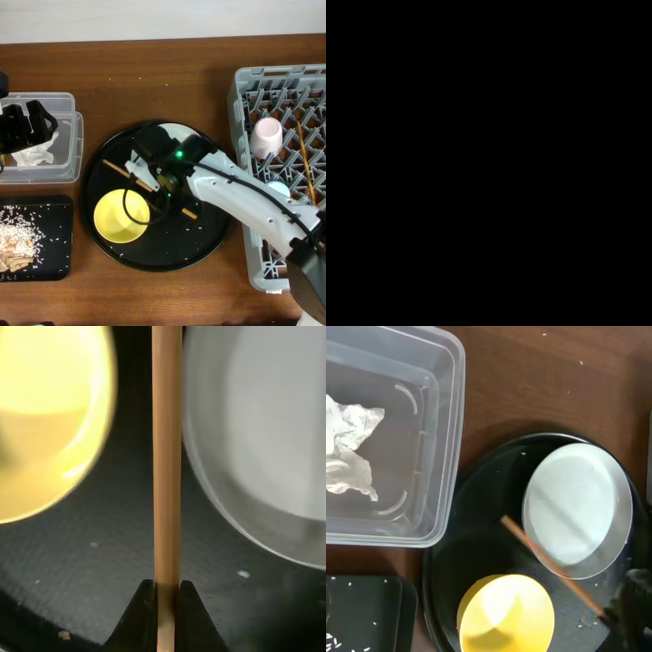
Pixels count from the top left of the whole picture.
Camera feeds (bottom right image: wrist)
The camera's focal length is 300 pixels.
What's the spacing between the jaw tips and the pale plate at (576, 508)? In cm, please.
35.9
